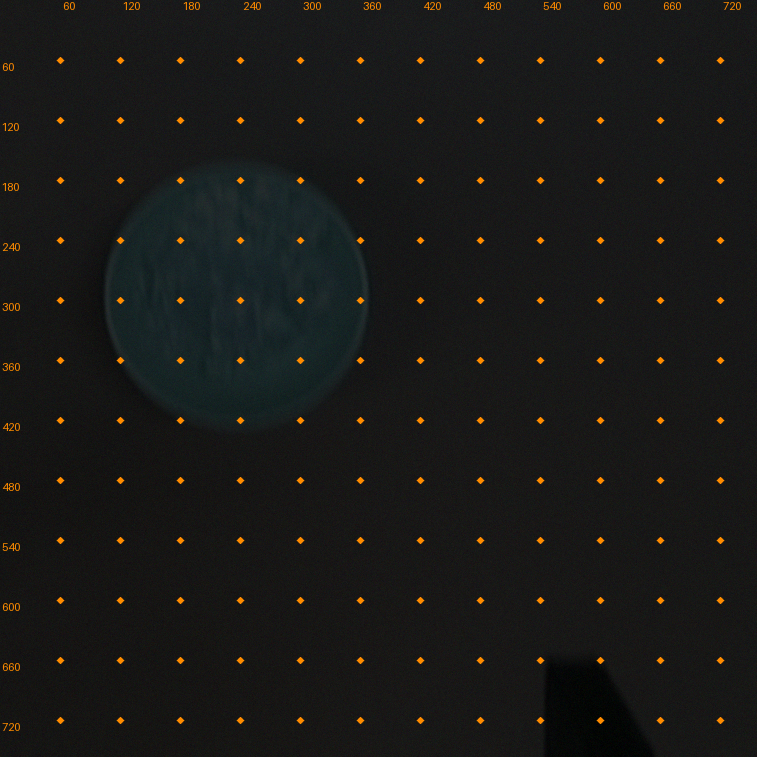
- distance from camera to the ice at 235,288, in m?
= 0.599
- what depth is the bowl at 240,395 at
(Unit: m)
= 0.603
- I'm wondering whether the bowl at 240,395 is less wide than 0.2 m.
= Yes.
